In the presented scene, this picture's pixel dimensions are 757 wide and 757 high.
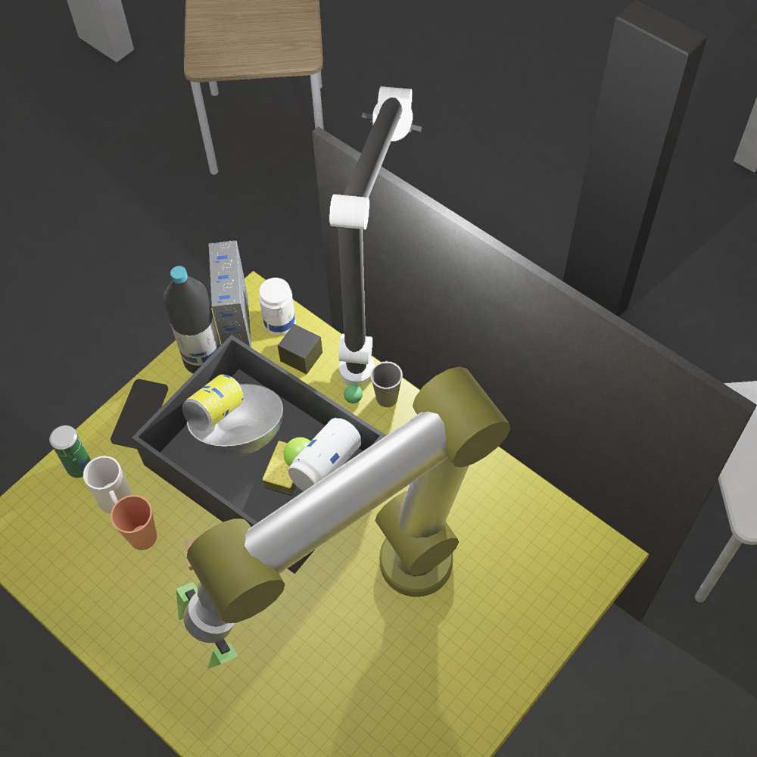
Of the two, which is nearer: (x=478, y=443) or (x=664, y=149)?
(x=478, y=443)

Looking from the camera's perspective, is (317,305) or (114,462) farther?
(317,305)

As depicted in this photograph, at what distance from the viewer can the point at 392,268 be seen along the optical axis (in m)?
2.62

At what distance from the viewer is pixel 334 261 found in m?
2.81

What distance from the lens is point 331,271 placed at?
2857 mm

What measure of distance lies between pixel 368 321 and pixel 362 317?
0.69 meters

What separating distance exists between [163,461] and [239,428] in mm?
192

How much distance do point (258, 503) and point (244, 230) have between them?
1714mm

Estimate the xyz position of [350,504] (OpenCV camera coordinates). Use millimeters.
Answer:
(-43, 192, 1706)

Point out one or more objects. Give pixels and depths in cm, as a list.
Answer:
- cup [386,383]: 237.1 cm

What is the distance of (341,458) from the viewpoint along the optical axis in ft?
7.08

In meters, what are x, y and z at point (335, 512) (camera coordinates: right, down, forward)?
(-0.065, 0.204, 1.702)

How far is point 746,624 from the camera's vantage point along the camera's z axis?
9.966ft

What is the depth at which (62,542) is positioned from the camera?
2.22 metres

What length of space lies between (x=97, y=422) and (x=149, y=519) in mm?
338

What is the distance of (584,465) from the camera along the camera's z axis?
264.5cm

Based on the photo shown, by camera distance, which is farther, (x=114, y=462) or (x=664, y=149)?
(x=664, y=149)

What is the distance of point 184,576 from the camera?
2181mm
